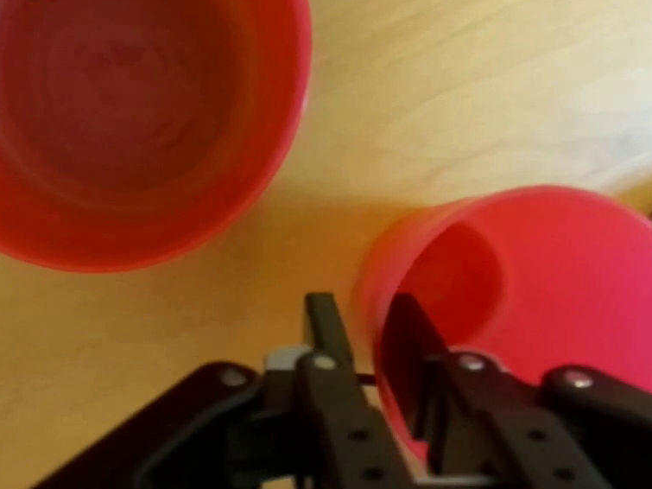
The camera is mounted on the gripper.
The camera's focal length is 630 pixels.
Operator: What distance is pixel column 406, row 206 from the camera at? Use centimeters. Format: JSON
Robot: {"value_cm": 23.3}
Operator: Pixel column 493, row 324 or pixel column 490, row 449, which one's closer? Format: JSON
Robot: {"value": "pixel column 490, row 449"}
Operator: How much extra depth does pixel column 353, row 109 have over pixel column 254, row 182? Use centimeters. Format: JSON
Robot: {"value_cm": 5.4}
Operator: Quick one: depth of pixel column 356, row 15? Use centimeters. Format: JSON
Robot: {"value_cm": 22.1}
Operator: Report the depth value at pixel column 372, row 163. Use centimeters. Format: JSON
Robot: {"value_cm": 22.9}
Operator: Tell me how far it is between pixel column 406, row 206 and pixel column 372, row 163. Use centimeters. Format: JSON
Robot: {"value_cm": 1.9}
